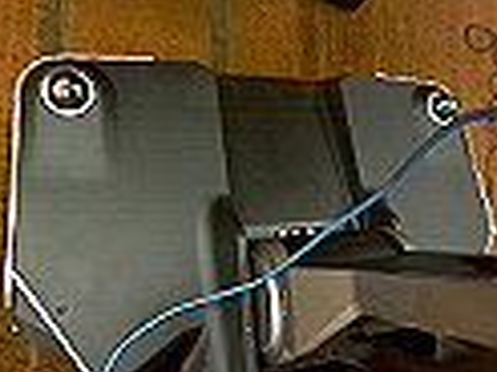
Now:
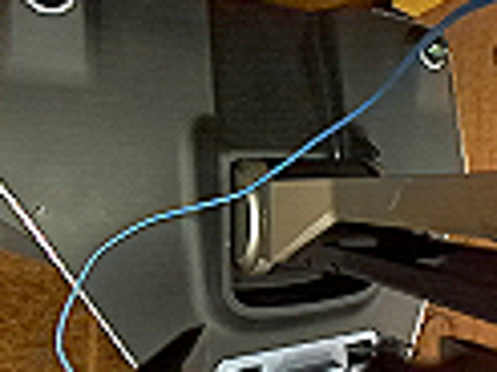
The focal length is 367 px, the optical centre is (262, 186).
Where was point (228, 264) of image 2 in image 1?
[252, 352]
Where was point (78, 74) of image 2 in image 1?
[97, 171]
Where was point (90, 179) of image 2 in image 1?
[110, 272]
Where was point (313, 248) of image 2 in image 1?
[338, 341]
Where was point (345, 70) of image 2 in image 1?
[355, 137]
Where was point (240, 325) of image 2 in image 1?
out of view
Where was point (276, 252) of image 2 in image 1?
[300, 345]
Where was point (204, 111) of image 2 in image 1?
[219, 191]
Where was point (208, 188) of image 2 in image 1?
[227, 270]
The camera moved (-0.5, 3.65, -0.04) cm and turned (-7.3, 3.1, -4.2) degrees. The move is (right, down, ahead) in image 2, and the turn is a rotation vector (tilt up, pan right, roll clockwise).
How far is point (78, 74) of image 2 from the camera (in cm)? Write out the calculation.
Same point in image 1: (97, 171)
Lens distortion: small
With the camera's turn undone = (97, 171) rotated by (7.3, -3.1, 4.2) degrees = (73, 109)
Parallax in y = 109 − 74 = 35 px
Pixels from centre = 109 − 186 = -77 px
Depth = (focal length × move down − pixels from centre × move ahead) / parallax = (367 × 3.65 − (-77) × (-0.04)) / 35 = (1339.55 − 3.08) / 35 = 1336.47 / 35 = 38.2 cm
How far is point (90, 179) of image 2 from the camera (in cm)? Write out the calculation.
Same point in image 1: (110, 272)
Lens distortion: small
With the camera's turn undone = (110, 272) rotated by (7.3, -3.1, 4.2) degrees = (85, 213)
Parallax in y = 213 − 179 = 34 px
Pixels from centre = 213 − 186 = 27 px
Depth = (focal length × move down − pixels from centre × move ahead) / parallax = (367 × 3.65 − 27 × (-0.04)) / 34 = (1339.55 − (-1.08)) / 34 = 1340.63 / 34 = 39.4 cm
